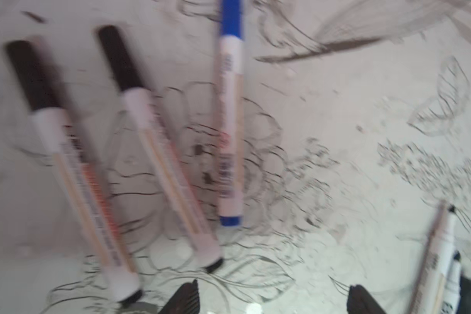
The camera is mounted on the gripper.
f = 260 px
Query: Once the picture is given a quarter turn to the right, is the white pen at (439, 250) positioned lower or higher than the black cap at (22, 56)?
Result: Lower
Query: With pixel columns counted from the left edge, is the centre column minus the black cap at (22, 56)'s column negative or positive?
Result: Positive
Query: If a cloth were dragged sideways across the view toward the right, which would be the final one it met, the smooth white-barrelled marker pen at (74, 170) or the white pen at (439, 250)?
Result: The white pen
Query: Viewed upside down, would the smooth white-barrelled marker pen at (74, 170) look lower in the photo than the black cap at (22, 56)?
Result: No
